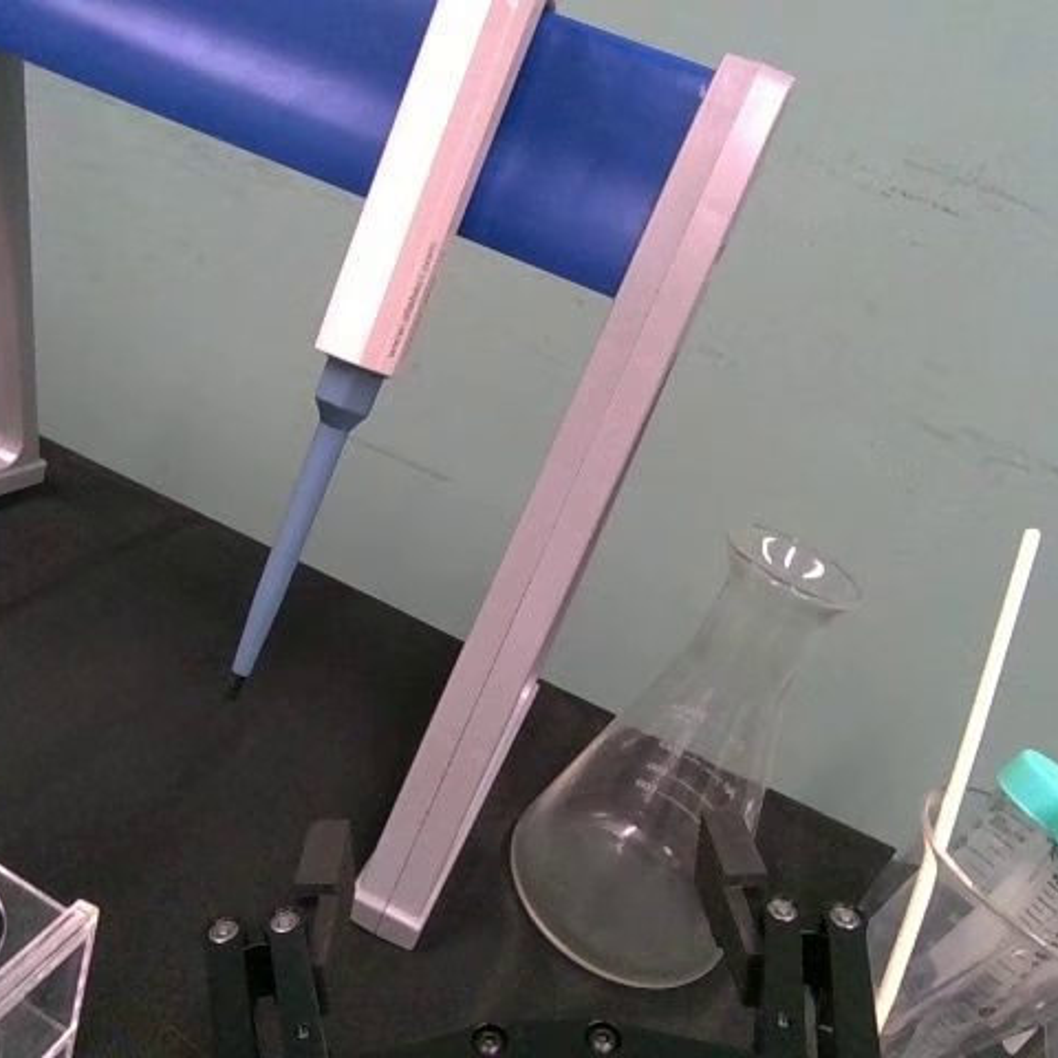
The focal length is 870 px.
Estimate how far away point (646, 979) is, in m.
0.29
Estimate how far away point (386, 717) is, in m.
0.38
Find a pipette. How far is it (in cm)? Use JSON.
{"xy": [477, 38], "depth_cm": 21.6}
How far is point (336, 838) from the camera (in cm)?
16.5
